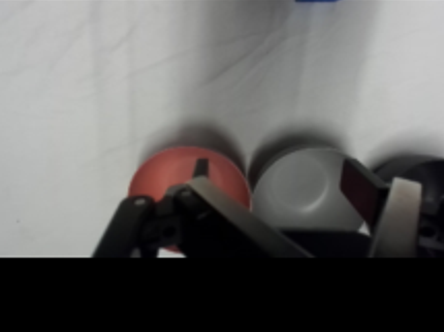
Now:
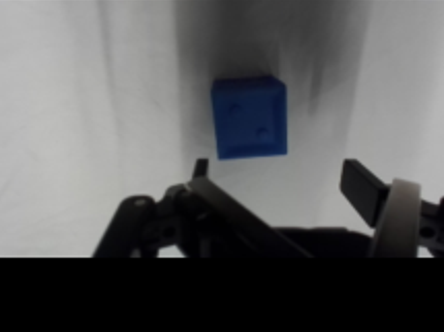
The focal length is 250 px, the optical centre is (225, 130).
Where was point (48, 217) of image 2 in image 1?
[156, 61]
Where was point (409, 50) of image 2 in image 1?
out of view
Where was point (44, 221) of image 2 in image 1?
[152, 64]
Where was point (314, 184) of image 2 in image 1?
[355, 47]
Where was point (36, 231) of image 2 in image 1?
[144, 73]
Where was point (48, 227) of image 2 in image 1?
[155, 70]
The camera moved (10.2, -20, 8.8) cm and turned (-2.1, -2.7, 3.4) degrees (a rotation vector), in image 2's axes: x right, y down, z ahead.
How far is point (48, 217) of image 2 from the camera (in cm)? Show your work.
In image 1: (156, 61)
Lens distortion: small
Without the rotation = (156, 61) rotated by (2.1, 2.7, -3.4) degrees = (164, 56)
Shift in y = 56 - 217 = -161 px
Pixels from centre = 56 - 130 = -74 px
Depth = (focal length * move down - pixels from centre * move ahead) / shift = (250 * (-20) - (-74) * 8.8) / (-161) = (-5000 - (-651.2)) / (-161) = -4348.8 / (-161) = 27.0 cm
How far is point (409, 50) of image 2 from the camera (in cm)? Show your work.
In image 1: out of view, so can't triangulate
Depth: about 21.8 cm
